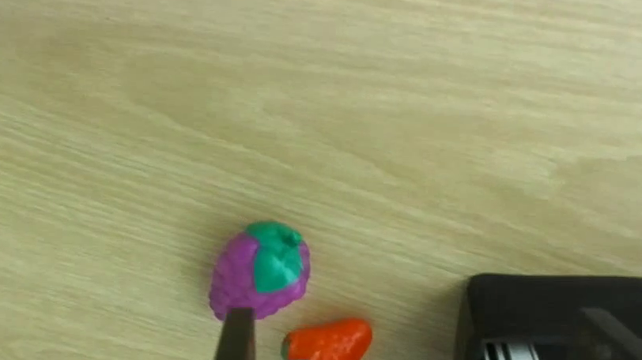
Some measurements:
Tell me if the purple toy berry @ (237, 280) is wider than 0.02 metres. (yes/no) Yes.
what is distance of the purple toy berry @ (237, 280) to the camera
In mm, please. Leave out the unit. 295
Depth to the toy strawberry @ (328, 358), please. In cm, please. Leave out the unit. 31.0
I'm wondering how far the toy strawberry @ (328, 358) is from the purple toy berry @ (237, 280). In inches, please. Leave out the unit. 2.5
